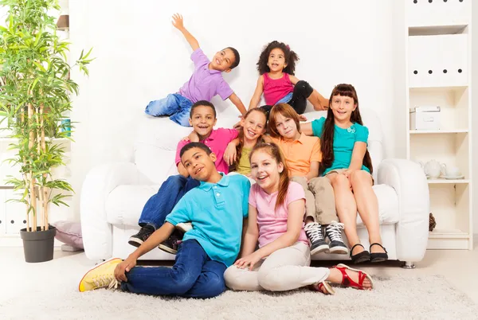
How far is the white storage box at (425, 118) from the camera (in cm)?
305.5
